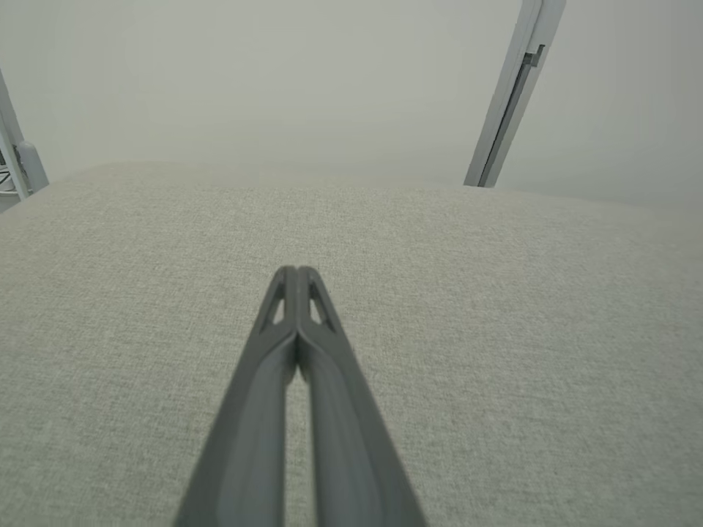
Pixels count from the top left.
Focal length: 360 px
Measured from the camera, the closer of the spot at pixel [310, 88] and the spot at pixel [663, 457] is the spot at pixel [663, 457].
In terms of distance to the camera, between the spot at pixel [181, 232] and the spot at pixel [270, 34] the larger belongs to the spot at pixel [270, 34].
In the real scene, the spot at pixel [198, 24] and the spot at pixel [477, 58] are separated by 49.8 cm, point to point.
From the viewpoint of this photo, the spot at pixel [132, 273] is 24.2 cm away.
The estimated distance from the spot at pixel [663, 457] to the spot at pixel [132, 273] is 32.9 cm.
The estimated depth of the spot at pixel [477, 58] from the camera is 63.3 cm.
